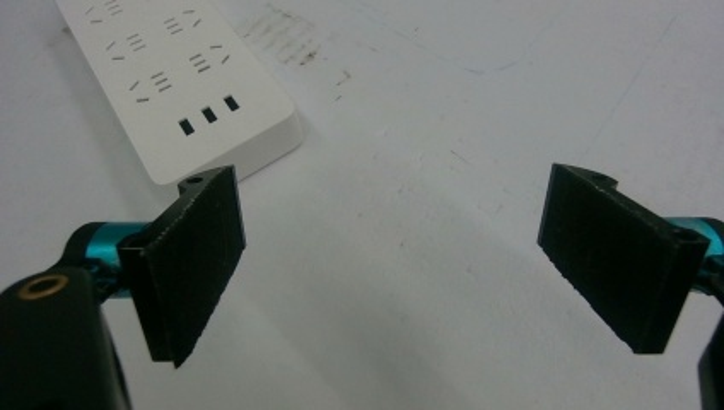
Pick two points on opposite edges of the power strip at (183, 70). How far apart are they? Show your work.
True span: about 8.4 cm
Edge pixels: (114, 109), (239, 40)
Span in pixels = sqrt((239 - 114)^2 + (109 - 40)^2) = 143 px
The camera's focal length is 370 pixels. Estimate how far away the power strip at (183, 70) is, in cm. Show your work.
Distance from the camera = focal length * true span / span in pixels = 370 * 8.4 / 143 = 21.7 cm
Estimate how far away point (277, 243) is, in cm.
20.3
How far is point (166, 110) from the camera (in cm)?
20.9
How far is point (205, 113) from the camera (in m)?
0.207
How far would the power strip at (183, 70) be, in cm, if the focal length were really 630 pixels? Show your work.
Distance from the camera = focal length * true span / span in pixels = 630 * 8.4 / 143 = 37.0 cm
